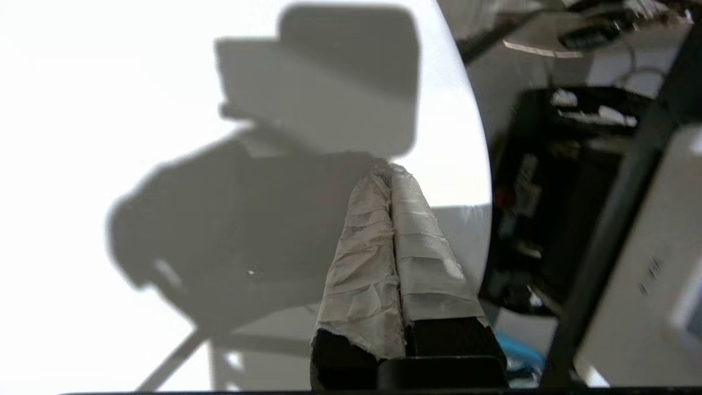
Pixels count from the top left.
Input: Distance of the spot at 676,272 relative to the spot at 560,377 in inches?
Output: 5.3 in
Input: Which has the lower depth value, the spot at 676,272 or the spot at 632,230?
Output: the spot at 676,272
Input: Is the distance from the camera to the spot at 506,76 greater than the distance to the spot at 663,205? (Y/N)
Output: Y
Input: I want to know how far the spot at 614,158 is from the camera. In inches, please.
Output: 12.3 in
